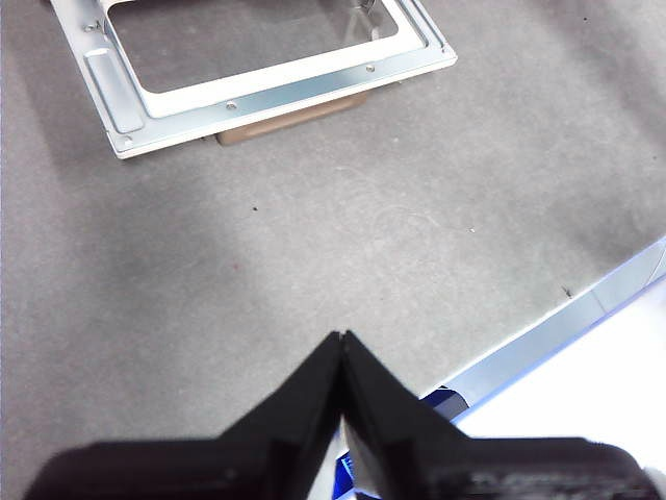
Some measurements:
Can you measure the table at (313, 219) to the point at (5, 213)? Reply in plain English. About 8.4 in, straight-line.
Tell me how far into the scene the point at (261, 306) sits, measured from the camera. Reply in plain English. The camera is 13.4 in from the point at (261, 306).
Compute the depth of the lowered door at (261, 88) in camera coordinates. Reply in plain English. The depth is 14.0 in.
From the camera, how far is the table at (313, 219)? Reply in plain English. Around 14.8 in.
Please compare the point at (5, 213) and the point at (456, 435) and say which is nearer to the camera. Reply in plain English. I'd say the point at (456, 435).
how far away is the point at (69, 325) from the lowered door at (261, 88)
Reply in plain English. About 8.3 in apart.
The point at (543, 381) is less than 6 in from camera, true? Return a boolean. False
